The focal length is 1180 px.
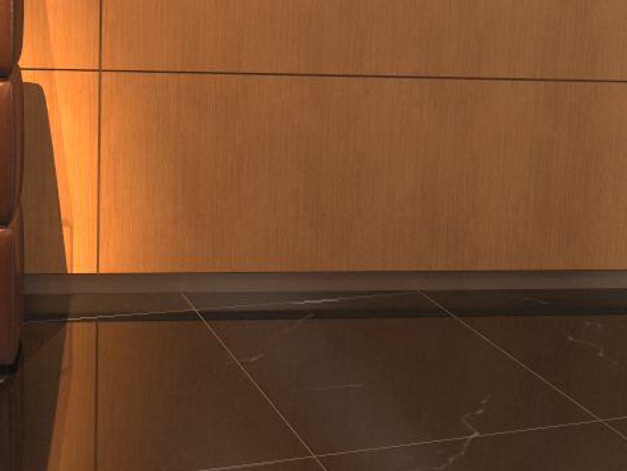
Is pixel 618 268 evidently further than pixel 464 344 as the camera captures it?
Yes

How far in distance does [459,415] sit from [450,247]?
1278 mm

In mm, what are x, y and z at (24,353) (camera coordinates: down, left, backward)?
(417, 1026, -4196)

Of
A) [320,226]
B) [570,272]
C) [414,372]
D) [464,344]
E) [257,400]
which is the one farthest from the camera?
[570,272]

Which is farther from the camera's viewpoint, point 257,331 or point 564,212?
point 564,212

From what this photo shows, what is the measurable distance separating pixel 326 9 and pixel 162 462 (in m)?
2.03

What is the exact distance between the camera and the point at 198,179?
187 inches

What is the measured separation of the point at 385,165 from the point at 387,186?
0.30 feet

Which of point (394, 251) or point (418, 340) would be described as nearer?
point (418, 340)

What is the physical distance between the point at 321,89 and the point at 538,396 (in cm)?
151

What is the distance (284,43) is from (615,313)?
1.77 m

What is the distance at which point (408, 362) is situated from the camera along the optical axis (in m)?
4.30

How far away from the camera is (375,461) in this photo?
3.54 metres

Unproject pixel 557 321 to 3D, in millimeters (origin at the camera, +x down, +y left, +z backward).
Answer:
(345, -986, -4814)

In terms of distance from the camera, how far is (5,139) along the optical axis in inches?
149

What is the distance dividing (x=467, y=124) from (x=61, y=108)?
1663 millimetres

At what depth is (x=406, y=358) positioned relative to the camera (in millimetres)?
4335

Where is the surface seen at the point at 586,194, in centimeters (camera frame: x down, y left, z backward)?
(-18, -117, -508)

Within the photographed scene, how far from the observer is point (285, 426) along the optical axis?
3.73 m

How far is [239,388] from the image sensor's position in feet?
13.1

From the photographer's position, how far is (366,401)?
3951mm

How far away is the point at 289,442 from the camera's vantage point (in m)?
3.62

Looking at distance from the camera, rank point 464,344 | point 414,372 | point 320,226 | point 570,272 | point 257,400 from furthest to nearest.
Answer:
1. point 570,272
2. point 320,226
3. point 464,344
4. point 414,372
5. point 257,400
